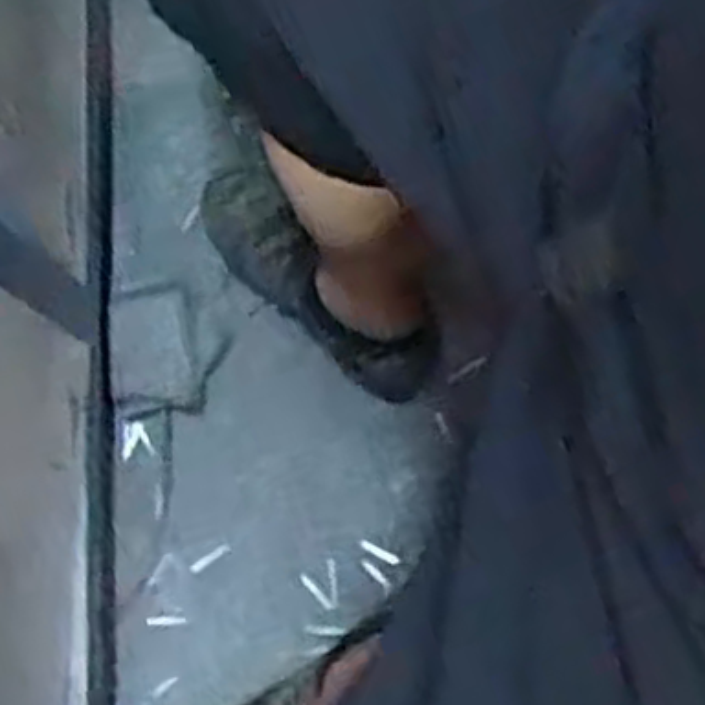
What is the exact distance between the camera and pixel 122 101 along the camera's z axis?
1.249 meters

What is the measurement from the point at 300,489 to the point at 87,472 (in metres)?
0.222

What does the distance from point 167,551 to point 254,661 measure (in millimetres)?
122

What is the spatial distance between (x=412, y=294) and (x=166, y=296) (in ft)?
0.961

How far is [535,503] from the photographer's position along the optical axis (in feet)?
1.720

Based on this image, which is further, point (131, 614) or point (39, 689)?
point (131, 614)

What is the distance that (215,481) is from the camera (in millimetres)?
1196

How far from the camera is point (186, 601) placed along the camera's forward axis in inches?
45.88

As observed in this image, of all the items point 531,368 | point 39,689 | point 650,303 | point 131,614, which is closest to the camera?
point 650,303

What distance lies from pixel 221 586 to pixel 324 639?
102 millimetres

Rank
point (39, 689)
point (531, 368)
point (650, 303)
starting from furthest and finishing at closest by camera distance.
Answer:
1. point (39, 689)
2. point (531, 368)
3. point (650, 303)

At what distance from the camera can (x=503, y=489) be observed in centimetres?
54.4

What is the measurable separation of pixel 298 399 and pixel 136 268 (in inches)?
7.53

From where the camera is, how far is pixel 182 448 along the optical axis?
120.1 cm

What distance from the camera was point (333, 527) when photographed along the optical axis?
1181 mm

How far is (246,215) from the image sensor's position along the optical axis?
1.196 meters

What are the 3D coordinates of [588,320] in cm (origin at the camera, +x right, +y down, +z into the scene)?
(8.3, -1.1, 44.3)

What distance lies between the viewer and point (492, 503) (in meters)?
0.552

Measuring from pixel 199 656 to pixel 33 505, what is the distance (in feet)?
0.811

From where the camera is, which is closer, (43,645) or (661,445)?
(661,445)

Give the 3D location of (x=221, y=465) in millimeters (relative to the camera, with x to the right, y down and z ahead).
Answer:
(-116, 100, 1198)

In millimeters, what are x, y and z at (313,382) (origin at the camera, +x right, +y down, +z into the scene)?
(-35, 27, 1211)

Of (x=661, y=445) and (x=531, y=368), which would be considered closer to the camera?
(x=661, y=445)
